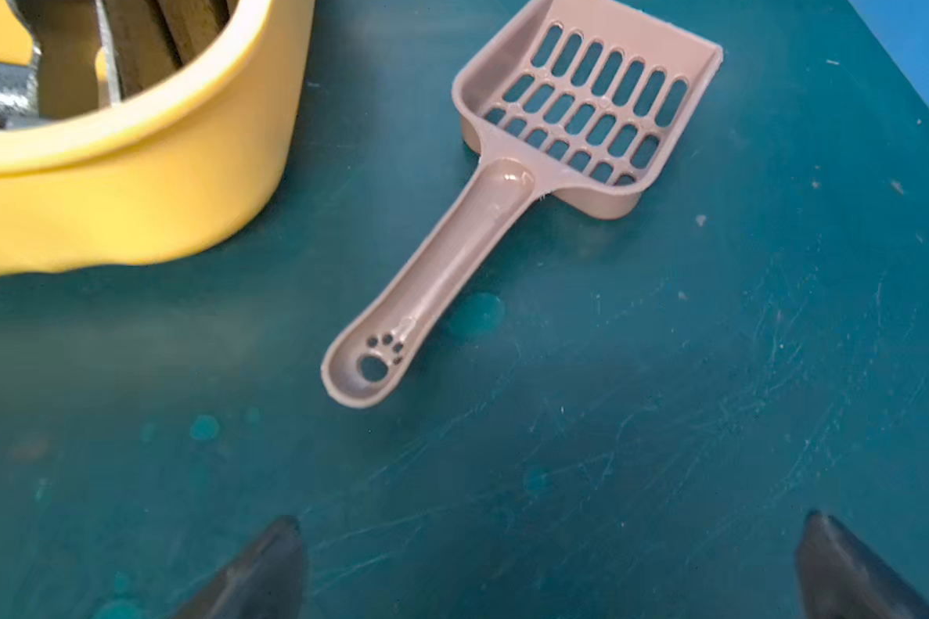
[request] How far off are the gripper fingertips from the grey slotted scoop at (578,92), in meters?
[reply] 0.191 m
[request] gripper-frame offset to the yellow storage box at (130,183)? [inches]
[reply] 4.2 in left; 1.8 in up; 2.7 in forward
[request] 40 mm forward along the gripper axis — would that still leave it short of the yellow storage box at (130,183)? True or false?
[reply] true
